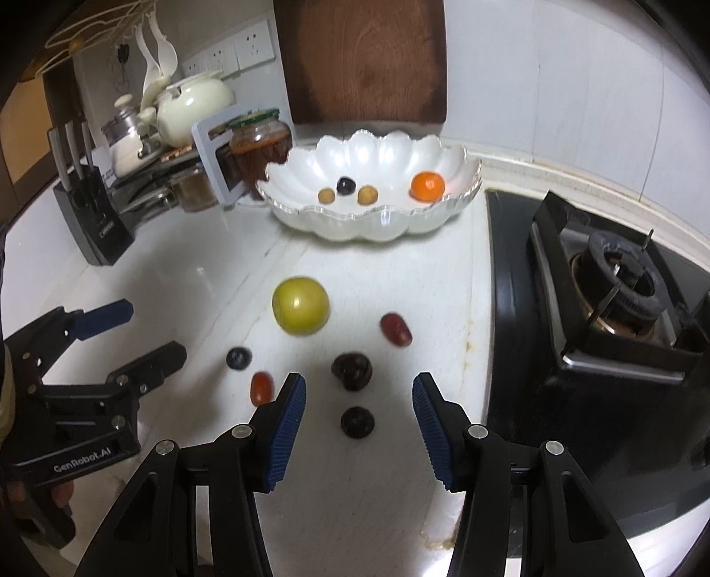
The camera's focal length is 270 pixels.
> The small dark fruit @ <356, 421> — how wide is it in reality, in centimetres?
Approximately 2.2 cm
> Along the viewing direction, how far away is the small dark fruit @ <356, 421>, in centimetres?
Approximately 16.6 cm
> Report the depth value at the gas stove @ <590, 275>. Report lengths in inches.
Approximately 7.6 in
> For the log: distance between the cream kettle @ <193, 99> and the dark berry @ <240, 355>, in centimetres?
Approximately 43.9 cm
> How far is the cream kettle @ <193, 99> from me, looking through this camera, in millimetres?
Approximately 299 mm
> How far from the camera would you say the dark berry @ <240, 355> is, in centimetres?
Approximately 21.0 cm
